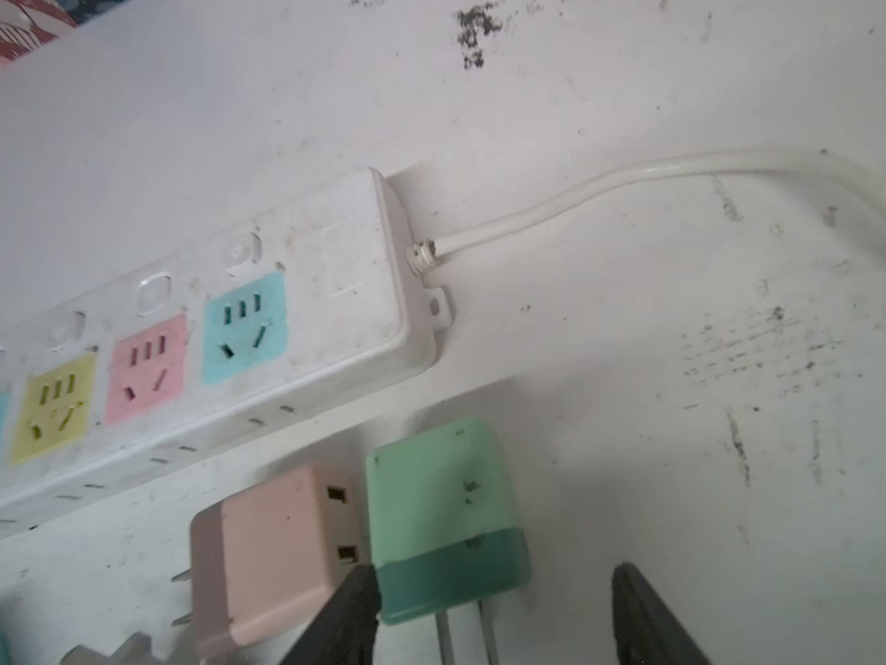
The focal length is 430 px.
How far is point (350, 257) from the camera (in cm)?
15.5
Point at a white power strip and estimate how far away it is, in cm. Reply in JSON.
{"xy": [308, 276], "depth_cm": 15.7}
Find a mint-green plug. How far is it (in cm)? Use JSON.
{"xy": [447, 514], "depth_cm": 12.2}
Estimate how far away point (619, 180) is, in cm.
17.4
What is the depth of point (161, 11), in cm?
33.0
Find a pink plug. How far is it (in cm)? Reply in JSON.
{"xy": [275, 559], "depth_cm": 12.9}
